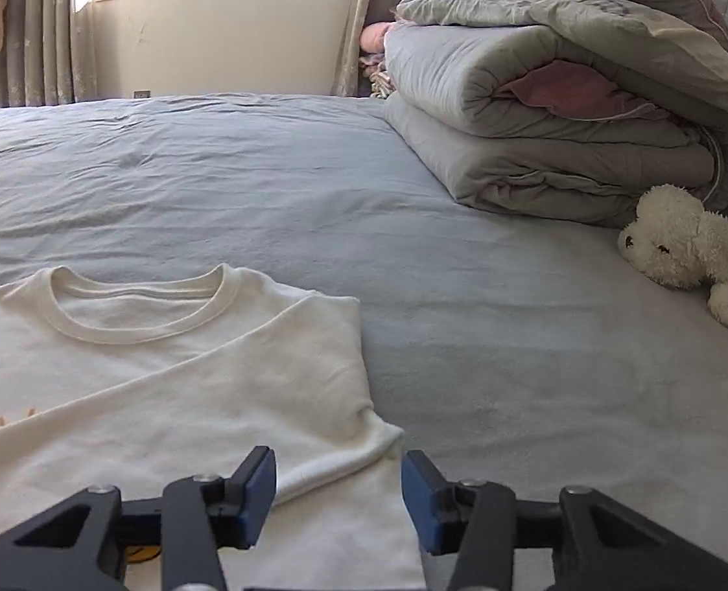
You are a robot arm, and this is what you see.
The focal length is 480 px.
<question>Point to the bed, then give the depth in m. Not visible? Then just say "N/A".</question>
<answer>(268,184), 0.584 m</answer>
<question>Find a cream sweatshirt. Give the pixel, then the depth in m. Not visible? Then just say "N/A".</question>
<answer>(86,380), 0.246 m</answer>
